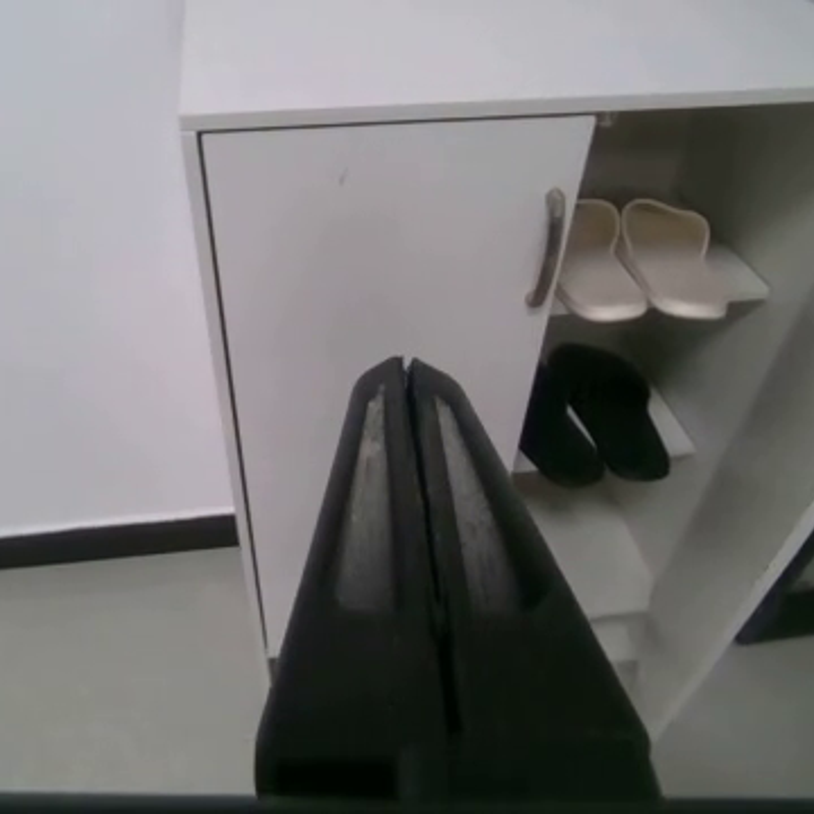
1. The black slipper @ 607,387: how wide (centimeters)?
roughly 9.7 cm
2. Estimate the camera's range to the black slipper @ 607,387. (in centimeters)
roughly 94.4 cm
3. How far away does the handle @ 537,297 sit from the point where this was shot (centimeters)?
roughly 58.6 cm
